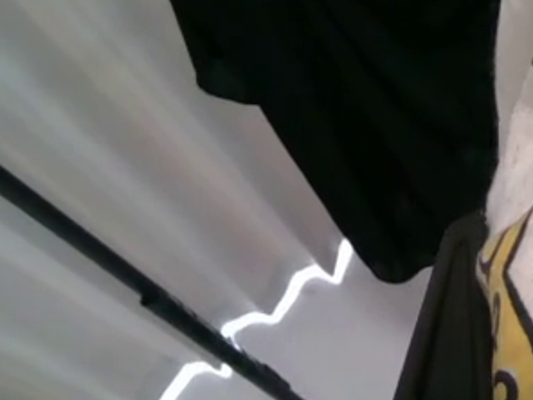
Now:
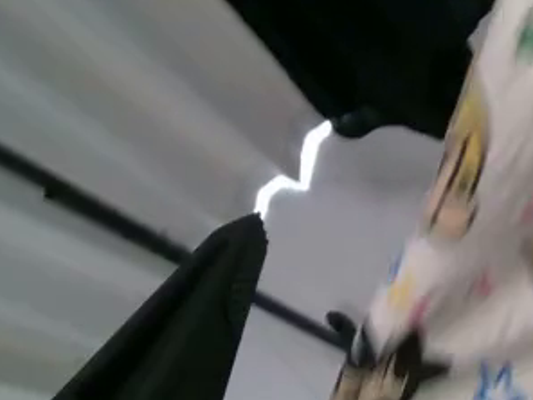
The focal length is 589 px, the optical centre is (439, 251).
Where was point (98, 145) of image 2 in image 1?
[157, 219]
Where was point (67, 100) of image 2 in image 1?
[140, 177]
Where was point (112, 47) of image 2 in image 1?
[191, 136]
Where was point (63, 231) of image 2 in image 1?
[107, 294]
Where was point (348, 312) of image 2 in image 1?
out of view
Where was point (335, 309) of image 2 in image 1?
out of view
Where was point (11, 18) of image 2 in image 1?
[111, 104]
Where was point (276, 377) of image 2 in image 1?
out of view
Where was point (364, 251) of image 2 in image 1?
[390, 355]
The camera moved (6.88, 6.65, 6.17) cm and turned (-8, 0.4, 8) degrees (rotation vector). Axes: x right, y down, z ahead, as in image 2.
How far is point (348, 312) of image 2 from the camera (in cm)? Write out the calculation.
In image 1: out of view, so can't triangulate
Estimated depth ≈ 131.0 cm
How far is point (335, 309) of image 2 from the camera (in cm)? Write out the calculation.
In image 1: out of view, so can't triangulate
Estimated depth ≈ 132.7 cm
